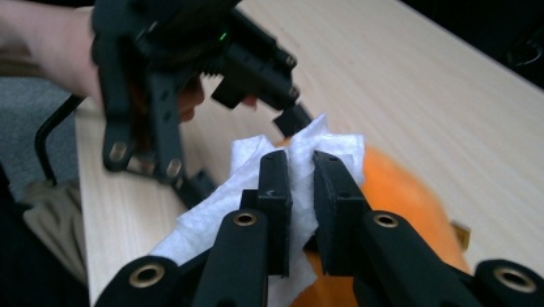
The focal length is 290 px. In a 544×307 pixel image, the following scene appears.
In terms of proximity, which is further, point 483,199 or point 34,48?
point 483,199

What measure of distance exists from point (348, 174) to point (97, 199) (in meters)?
0.21

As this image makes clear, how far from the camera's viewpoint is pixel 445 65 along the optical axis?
43.3 centimetres

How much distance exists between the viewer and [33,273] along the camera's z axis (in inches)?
9.99

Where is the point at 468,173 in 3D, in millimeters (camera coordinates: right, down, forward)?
(201, 20, 290)

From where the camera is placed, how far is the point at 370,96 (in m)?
0.35

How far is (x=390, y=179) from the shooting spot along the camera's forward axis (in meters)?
0.11

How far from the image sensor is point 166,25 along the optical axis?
0.12 meters

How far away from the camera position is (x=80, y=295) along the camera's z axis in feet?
0.85

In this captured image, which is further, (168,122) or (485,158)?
(485,158)

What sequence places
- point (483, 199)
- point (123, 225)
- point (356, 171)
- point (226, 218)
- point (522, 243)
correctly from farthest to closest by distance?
1. point (483, 199)
2. point (522, 243)
3. point (123, 225)
4. point (356, 171)
5. point (226, 218)

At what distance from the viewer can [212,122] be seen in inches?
11.33

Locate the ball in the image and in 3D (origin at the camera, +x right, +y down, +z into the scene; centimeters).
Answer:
(392, 192), at (4.3, 1.4, 10.2)

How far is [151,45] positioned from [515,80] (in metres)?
0.53

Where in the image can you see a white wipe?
(290, 169)

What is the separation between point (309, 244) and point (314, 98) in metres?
0.27

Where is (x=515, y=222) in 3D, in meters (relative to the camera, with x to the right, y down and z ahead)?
(0.220, 0.063, 0.257)

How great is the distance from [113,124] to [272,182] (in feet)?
0.26

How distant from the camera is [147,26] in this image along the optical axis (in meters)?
0.12
